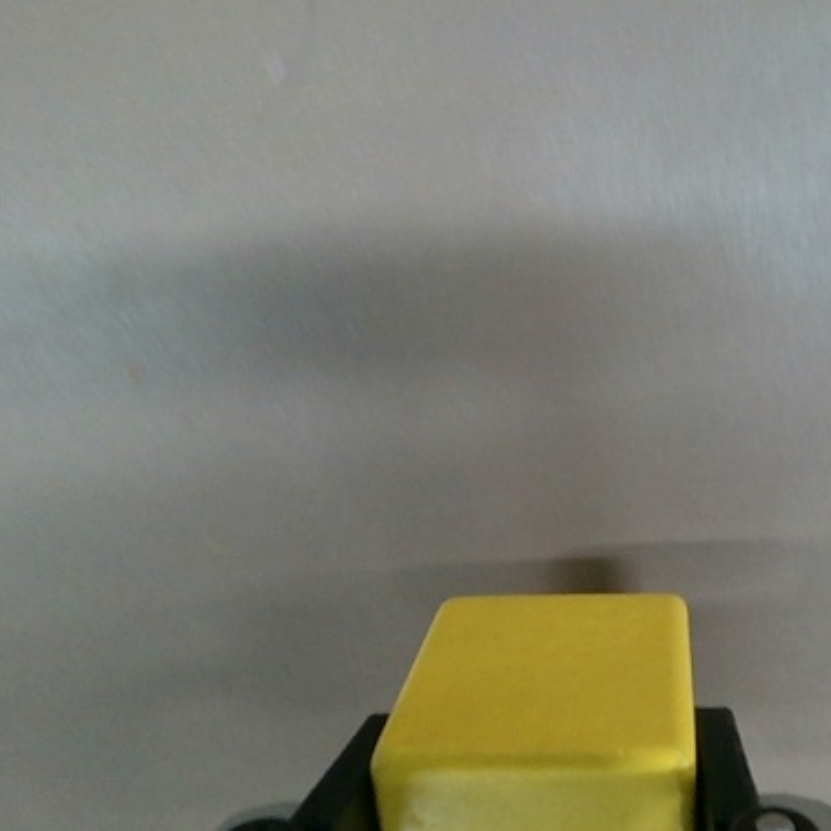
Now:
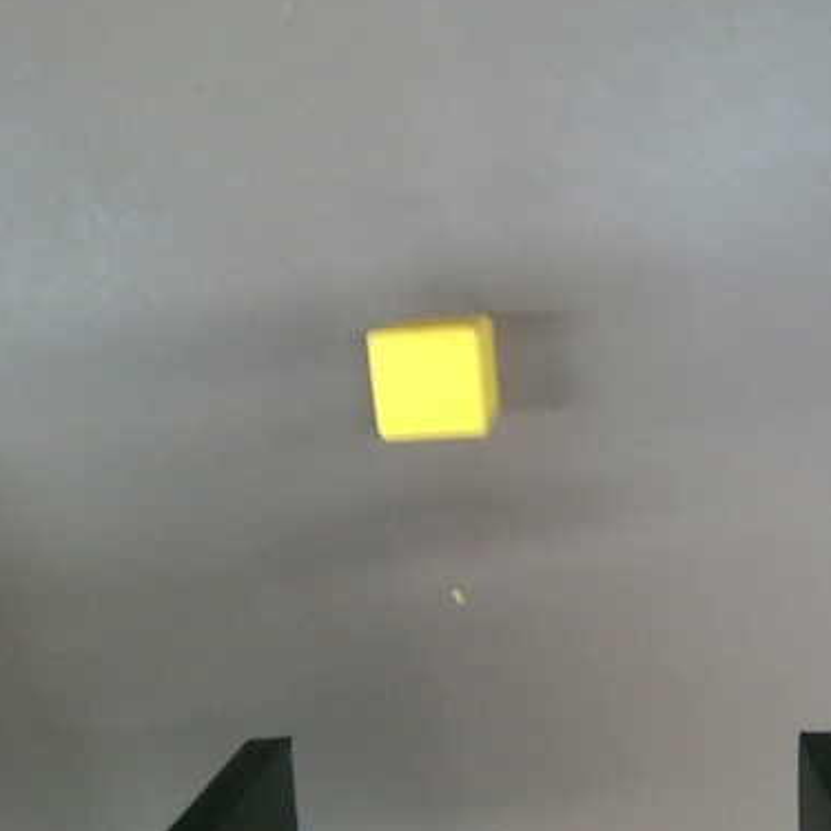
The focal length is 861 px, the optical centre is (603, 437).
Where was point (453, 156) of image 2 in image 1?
[598, 416]
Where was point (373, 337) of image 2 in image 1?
out of view
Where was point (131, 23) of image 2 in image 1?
out of view
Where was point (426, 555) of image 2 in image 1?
out of view
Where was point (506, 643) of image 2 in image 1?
out of view
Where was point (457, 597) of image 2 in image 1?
out of view
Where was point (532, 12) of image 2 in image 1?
[800, 135]
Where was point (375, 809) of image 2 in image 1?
out of view
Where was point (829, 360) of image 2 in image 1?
out of view
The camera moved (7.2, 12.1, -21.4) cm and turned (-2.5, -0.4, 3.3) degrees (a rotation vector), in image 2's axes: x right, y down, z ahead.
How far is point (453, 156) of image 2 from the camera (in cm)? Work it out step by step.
Match in image 1: (598, 416)
Lens distortion: small
Corrected for the turn = (598, 416) rotated by (2.5, 0.4, -3.3) degrees = (602, 379)
Shift in y = 379 − 156 = 223 px
Pixels from centre = 379 − 437 = -58 px
Depth = (focal length × move down − pixels from centre × move ahead) ÷ shift = (861 × 12.1 − (-58) × (-21.4)) ÷ 223 = (10418.1 − 1241.2) ÷ 223 = 9176.9 ÷ 223 = 41.2 cm
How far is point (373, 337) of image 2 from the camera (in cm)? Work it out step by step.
Match in image 1: out of view, so can't triangulate
Depth by eye ≈ 37.1 cm
